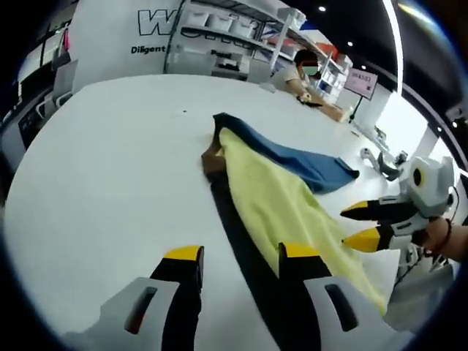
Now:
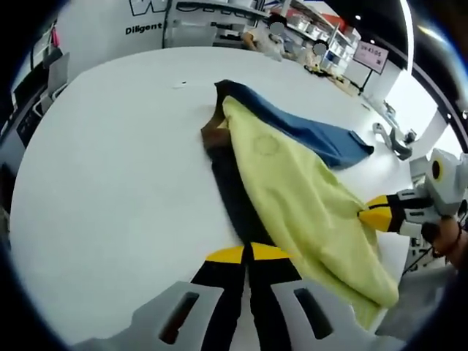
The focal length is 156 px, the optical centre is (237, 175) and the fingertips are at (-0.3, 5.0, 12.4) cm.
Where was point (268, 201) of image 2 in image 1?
[255, 218]
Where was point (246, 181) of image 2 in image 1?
[237, 201]
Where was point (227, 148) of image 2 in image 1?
[223, 173]
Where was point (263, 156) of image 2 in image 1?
[252, 181]
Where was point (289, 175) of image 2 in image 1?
[274, 197]
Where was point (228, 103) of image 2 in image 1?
[224, 134]
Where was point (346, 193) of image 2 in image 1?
[328, 215]
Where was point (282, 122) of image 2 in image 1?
[271, 152]
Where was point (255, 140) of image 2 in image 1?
[246, 167]
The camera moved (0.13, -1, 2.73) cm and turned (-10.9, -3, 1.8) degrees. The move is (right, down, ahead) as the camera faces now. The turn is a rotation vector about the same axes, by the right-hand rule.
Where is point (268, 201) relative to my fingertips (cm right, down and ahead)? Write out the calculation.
Same point in image 1: (255, 218)
Lens distortion: small
Corrected for the turn = (255, 218) rotated by (10.9, 3, -1.8) degrees = (263, 187)
Disparity in y = 187 - 201 = -14 px
Pixels from centre = 187 - 175 = 12 px
Depth = (focal length * move down - pixels from centre * move ahead) / disparity = (156 * (-1) - 12 * 2.73) / (-14) = (-156 - 32.76) / (-14) = -188.76 / (-14) = 13.5 cm
Right of the camera = (x - centre x) * depth / focal length = (268 - 237) * 13.5 / 156 = 2.7 cm
Down from the camera = (y - centre y) * depth / focal length = (201 - 175) * 13.5 / 156 = 2.2 cm
Offset = (right, down, depth) - fingertips = (2.7, 2.2, 13.5) - (-0.3, 5.0, 12.4) = (3.0, -2.8, 1.1) cm
Would the fingertips close on that exact spot? no
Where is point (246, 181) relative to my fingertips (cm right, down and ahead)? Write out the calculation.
Same point in image 1: (237, 201)
Lens distortion: small
Corrected for the turn = (237, 201) rotated by (10.9, 3, -1.8) degrees = (245, 171)
Disparity in y = 171 - 181 = -10 px
Pixels from centre = 171 - 175 = -4 px
Depth = (focal length * move down - pixels from centre * move ahead) / disparity = (156 * (-1) - (-4) * 2.73) / (-10) = (-156 - (-10.92)) / (-10) = -145.08 / (-10) = 14.5 cm
Right of the camera = (x - centre x) * depth / focal length = (246 - 237) * 14.5 / 156 = 0.8 cm
Down from the camera = (y - centre y) * depth / focal length = (181 - 175) * 14.5 / 156 = 0.6 cm
Offset = (right, down, depth) - fingertips = (0.8, 0.6, 14.5) - (-0.3, 5.0, 12.4) = (1.1, -4.4, 2.1) cm
Would the fingertips close on that exact spot? no
